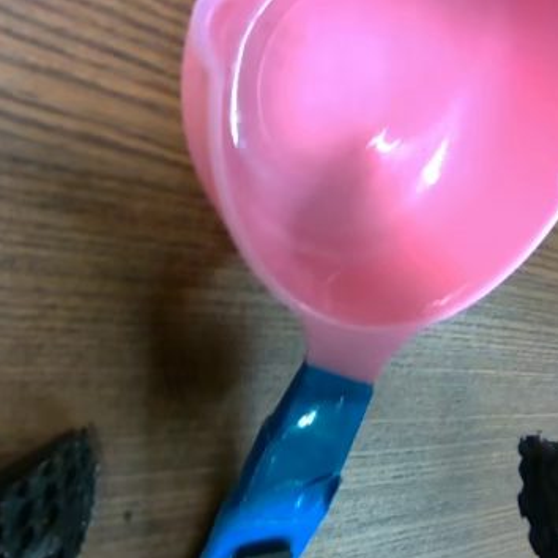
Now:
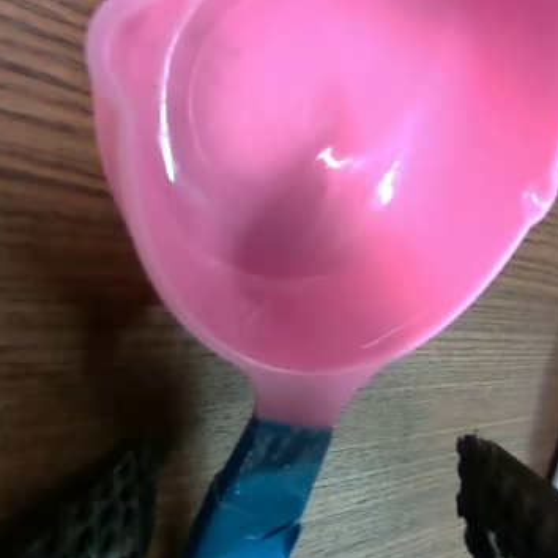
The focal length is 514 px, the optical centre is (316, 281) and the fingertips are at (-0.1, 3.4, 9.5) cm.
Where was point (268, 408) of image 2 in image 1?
[318, 356]
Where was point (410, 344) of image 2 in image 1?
[449, 311]
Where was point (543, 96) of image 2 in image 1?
out of view
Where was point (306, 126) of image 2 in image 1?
[359, 112]
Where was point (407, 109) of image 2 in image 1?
[451, 101]
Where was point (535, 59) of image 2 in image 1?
out of view
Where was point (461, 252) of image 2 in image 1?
[498, 229]
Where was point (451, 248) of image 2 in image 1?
[489, 225]
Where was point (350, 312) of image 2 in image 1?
[396, 278]
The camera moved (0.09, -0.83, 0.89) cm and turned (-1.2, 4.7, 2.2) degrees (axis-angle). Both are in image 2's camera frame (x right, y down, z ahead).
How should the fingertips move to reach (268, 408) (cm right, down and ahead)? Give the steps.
Same point in image 1: (318, 356)
Lens distortion: small
With the camera's turn undone = (318, 356) rotated by (1.2, -4.7, -2.2) degrees = (278, 346)
Parallax in y = 346 - 408 = -62 px
Pixels from centre = 346 - 281 = 65 px
Depth = (focal length * move down - pixels from centre * move ahead) / parallax = (514 * (-0.83) - 65 * 0.89) / (-62) = (-426.62 - 57.85) / (-62) = -484.47 / (-62) = 7.8 cm
Right of the camera = (x - centre x) * depth / focal length = (268 - 316) * 7.8 / 514 = -0.7 cm
Down from the camera = (y - centre y) * depth / focal length = (408 - 281) * 7.8 / 514 = 1.9 cm
From the fingertips = (right, down, depth) - fingertips = (-0.7, 1.9, 7.8) - (-0.1, 3.4, 9.5) = (-0.6, -1.5, -1.7) cm
Between the fingers? no
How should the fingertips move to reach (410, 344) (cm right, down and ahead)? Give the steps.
Same point in image 1: (449, 311)
Lens distortion: small
With the camera's turn undone = (449, 311) rotated by (1.2, -4.7, -2.2) degrees = (406, 296)
Parallax in y = 296 - 344 = -48 px
Pixels from centre = 296 - 281 = 15 px
Depth = (focal length * move down - pixels from centre * move ahead) / parallax = (514 * (-0.83) - 15 * 0.89) / (-48) = (-426.62 - 13.35) / (-48) = -439.97 / (-48) = 9.2 cm
Right of the camera = (x - centre x) * depth / focal length = (410 - 316) * 9.2 / 514 = 1.7 cm
Down from the camera = (y - centre y) * depth / focal length = (344 - 281) * 9.2 / 514 = 1.1 cm
From the fingertips = (right, down, depth) - fingertips = (1.7, 1.1, 9.2) - (-0.1, 3.4, 9.5) = (1.8, -2.3, -0.3) cm
Between the fingers? no
